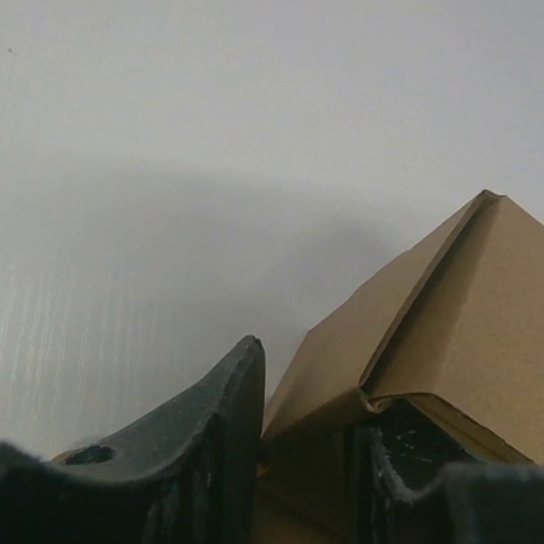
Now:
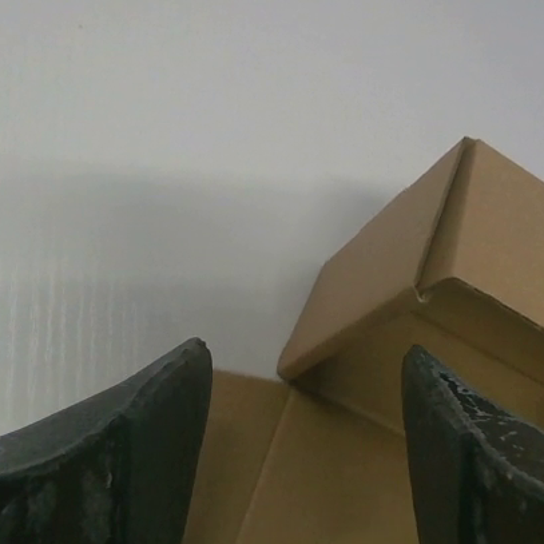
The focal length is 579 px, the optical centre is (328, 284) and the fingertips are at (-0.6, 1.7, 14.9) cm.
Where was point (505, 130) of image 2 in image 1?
[523, 164]
